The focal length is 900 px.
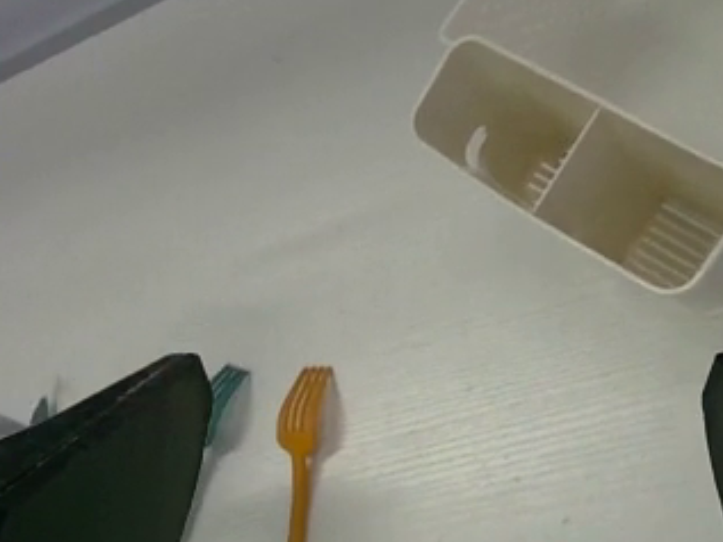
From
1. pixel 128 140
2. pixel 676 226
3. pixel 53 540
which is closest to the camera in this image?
pixel 53 540

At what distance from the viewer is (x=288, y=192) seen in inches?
20.79

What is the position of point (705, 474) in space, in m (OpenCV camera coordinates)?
(0.144, 0.085, 0.365)

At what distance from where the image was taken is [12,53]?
2.364 ft

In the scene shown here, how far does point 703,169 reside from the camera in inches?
11.02

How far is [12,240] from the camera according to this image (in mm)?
644

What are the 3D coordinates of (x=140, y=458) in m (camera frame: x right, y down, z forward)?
(-0.029, 0.025, 0.124)

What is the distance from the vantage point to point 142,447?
0.125m

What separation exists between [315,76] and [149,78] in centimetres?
14.0

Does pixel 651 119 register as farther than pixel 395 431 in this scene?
No

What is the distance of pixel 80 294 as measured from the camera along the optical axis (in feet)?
1.944

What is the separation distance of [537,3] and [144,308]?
0.299 m

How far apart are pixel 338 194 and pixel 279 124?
0.070 meters

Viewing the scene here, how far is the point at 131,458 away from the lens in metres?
0.121

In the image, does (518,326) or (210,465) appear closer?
(518,326)

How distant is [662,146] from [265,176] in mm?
300

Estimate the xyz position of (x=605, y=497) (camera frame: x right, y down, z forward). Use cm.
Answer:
(10.6, 9.9, 38.4)

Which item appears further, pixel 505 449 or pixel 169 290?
pixel 169 290

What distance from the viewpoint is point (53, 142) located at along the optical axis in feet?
2.142

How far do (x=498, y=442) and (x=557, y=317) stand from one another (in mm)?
65

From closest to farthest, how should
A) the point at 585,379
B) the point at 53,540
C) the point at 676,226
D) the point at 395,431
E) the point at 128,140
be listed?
1. the point at 53,540
2. the point at 676,226
3. the point at 585,379
4. the point at 395,431
5. the point at 128,140

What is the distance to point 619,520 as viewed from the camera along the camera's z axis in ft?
1.242

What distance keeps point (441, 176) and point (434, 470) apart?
0.153 meters
